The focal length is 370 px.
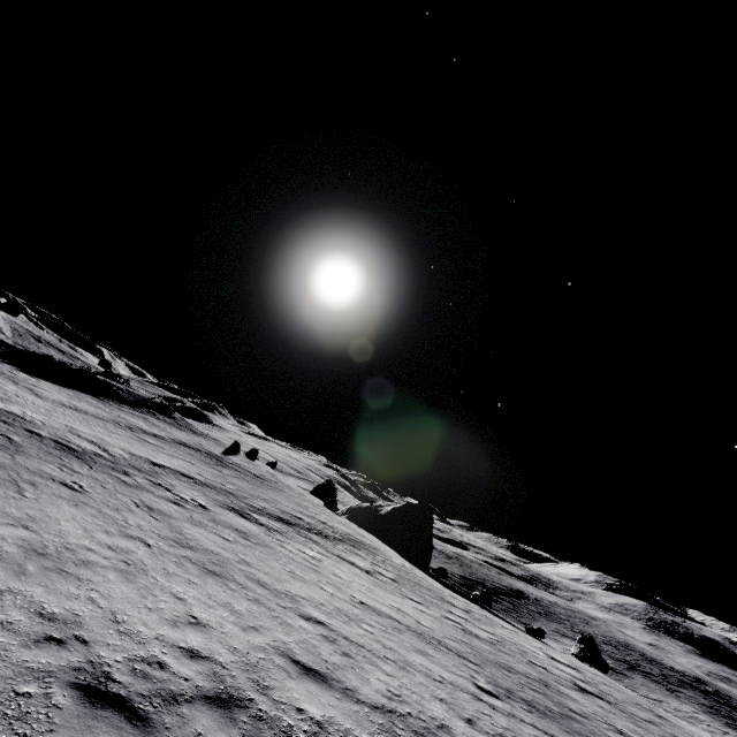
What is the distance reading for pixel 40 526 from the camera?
8.64 meters

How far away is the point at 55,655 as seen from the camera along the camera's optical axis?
5309 mm

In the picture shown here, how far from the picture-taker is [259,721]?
5867 millimetres

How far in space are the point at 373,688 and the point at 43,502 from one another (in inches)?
384

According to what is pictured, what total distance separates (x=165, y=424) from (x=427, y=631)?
38.4m

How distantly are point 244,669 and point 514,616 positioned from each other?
64668 mm

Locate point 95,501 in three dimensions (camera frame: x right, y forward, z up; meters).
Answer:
(-8.69, 11.70, -4.22)

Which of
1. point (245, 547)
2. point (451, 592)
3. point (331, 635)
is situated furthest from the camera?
point (451, 592)

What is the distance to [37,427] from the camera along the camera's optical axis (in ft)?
57.0

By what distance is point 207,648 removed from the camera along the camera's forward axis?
706cm

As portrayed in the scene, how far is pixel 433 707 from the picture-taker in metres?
8.81

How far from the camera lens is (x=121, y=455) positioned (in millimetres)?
19781

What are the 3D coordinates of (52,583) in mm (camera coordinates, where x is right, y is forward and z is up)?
(-5871, 6844, -3989)

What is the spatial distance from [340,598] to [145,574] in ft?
23.7

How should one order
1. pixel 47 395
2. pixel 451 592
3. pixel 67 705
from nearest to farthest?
pixel 67 705, pixel 451 592, pixel 47 395

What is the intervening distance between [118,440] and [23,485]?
1448 cm

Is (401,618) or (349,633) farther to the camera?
(401,618)

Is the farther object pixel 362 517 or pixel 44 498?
pixel 362 517

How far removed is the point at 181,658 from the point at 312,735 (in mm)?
2586

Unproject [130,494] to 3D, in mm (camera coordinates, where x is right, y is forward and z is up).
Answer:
(-9049, 14023, -4799)

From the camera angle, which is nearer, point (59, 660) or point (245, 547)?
point (59, 660)

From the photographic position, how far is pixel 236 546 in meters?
13.8

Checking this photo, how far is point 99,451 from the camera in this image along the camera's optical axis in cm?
1831
